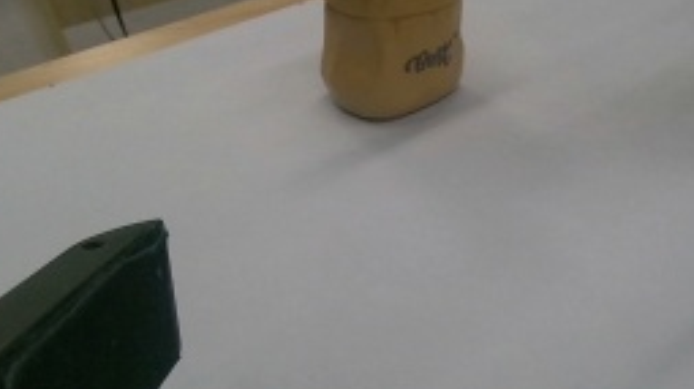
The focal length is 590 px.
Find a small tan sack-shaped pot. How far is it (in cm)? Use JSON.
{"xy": [395, 50], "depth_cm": 31.1}
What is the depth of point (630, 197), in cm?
27.8
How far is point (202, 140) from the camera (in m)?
0.336
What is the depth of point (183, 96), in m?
0.377
